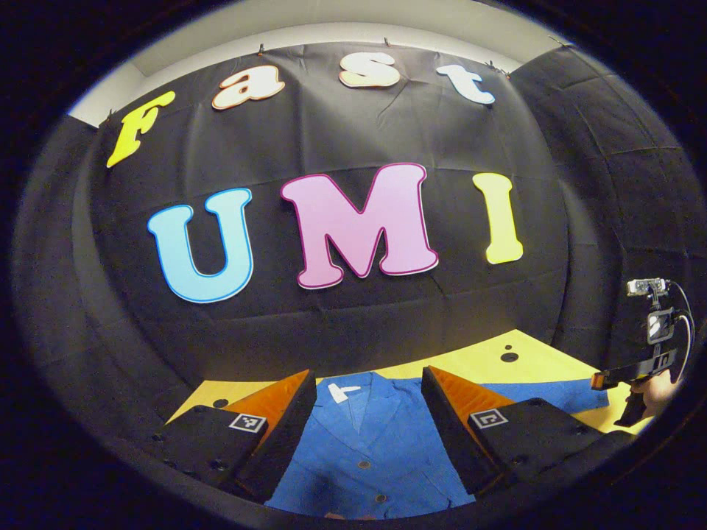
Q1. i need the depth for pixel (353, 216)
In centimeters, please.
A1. 57.3 cm

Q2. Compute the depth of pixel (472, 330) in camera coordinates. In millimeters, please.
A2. 658 mm

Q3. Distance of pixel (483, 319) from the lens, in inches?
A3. 25.7 in

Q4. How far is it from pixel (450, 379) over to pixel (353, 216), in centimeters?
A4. 51.0 cm

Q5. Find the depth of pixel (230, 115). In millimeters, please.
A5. 503 mm

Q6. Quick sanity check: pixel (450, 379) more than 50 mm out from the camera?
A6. yes

